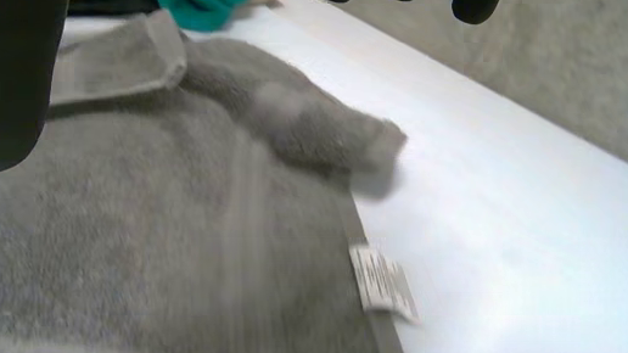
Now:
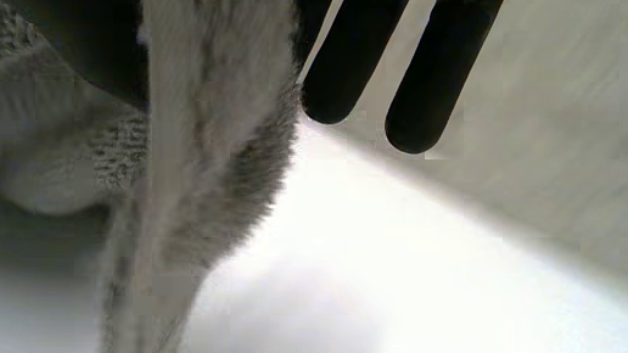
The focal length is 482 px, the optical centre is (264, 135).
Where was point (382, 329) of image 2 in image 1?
[607, 296]
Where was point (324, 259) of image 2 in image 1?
[536, 223]
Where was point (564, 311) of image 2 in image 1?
out of view
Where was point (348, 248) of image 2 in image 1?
[559, 217]
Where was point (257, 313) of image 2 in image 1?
[480, 261]
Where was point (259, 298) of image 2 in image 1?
[480, 249]
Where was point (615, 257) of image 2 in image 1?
out of view
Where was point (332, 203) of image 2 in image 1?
[536, 173]
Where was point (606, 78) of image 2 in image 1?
out of view
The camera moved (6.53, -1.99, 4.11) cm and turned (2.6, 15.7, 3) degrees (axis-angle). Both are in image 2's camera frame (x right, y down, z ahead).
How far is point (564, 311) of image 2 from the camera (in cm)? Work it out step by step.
Same point in image 1: out of view, so can't triangulate
Depth by eye ≈ 45.9 cm
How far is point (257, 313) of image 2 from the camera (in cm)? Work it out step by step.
Same point in image 1: (480, 261)
Lens distortion: small
Without the rotation = (480, 261) rotated by (-2.6, -15.7, -3) degrees = (343, 266)
Disparity in x = 343 - 257 = 86 px
Pixels from centre = 343 - 264 = 79 px
Depth = (focal length × move right - pixels from centre × move ahead) / disparity = (482 × 6.53 - 79 × 4.11) / 86 = (3147.46 - 324.69) / 86 = 2822.77 / 86 = 32.8 cm
